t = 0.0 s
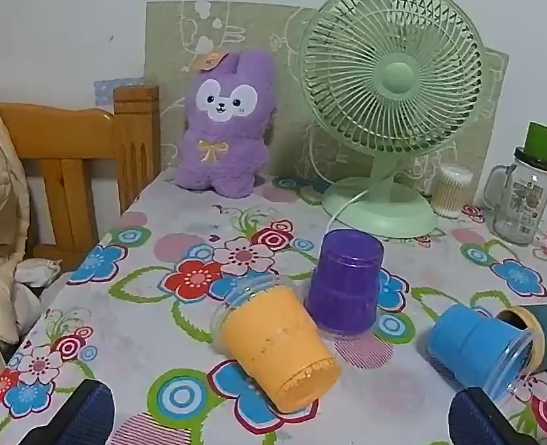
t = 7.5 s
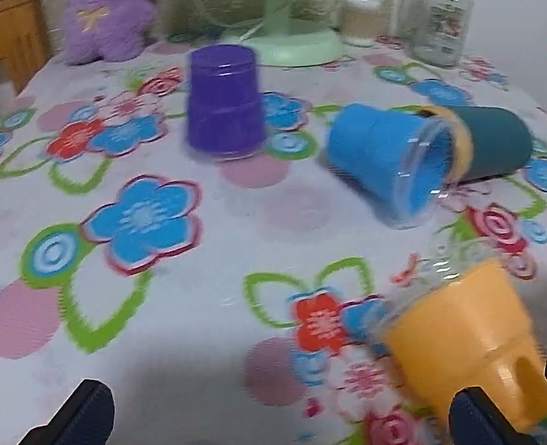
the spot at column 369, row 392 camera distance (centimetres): 18
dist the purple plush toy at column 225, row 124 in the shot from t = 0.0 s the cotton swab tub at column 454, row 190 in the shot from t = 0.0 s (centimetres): 37
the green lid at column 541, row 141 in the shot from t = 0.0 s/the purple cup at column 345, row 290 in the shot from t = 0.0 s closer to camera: purple cup
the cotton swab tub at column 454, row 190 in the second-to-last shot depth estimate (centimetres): 60
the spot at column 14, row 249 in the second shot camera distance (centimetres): 25
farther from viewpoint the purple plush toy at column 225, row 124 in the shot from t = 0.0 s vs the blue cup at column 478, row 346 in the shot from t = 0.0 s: purple plush toy
